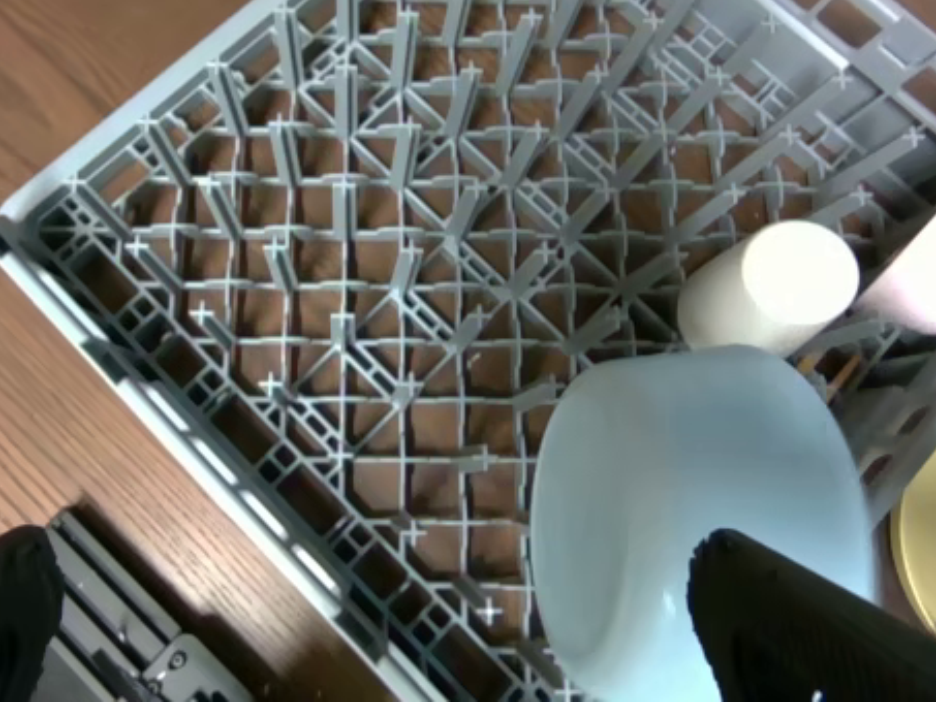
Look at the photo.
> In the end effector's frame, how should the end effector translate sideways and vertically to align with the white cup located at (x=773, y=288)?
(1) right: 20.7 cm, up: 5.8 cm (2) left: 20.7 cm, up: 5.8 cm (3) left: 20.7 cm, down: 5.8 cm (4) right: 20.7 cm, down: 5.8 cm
(4)
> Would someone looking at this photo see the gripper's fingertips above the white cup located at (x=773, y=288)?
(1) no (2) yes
(1)
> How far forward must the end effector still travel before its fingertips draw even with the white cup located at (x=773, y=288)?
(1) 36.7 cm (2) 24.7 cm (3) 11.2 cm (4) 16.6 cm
(2)
